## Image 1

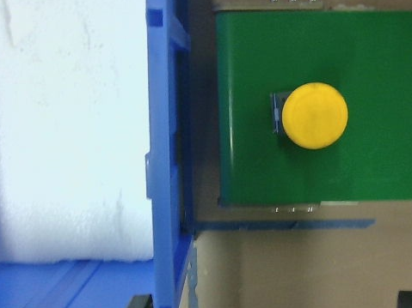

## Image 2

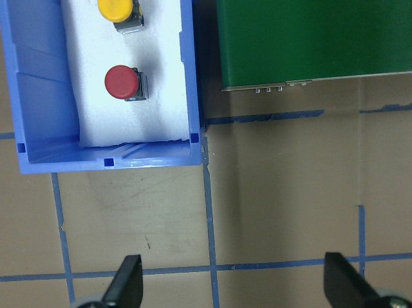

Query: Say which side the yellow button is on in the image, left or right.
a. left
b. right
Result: a
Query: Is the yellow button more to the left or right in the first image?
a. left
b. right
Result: b
